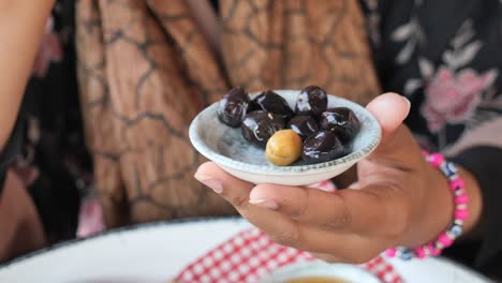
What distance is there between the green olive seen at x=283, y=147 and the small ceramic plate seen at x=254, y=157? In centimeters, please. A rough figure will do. 3cm
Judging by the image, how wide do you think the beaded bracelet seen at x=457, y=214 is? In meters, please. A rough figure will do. 0.06m
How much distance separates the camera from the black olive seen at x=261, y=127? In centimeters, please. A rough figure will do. 41cm
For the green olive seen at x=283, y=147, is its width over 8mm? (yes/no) yes
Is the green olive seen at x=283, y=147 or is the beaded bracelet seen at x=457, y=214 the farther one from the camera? the beaded bracelet
